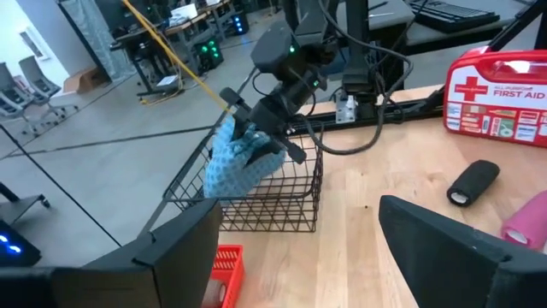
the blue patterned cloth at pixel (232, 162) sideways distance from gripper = 3 inches to the left.
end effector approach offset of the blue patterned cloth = 13 inches.
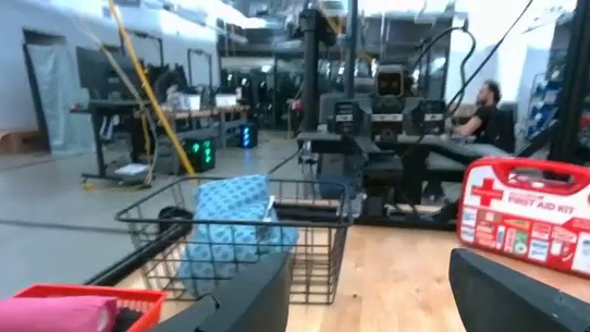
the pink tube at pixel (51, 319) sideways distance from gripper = 11 inches to the left.
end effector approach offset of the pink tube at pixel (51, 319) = 6 inches.
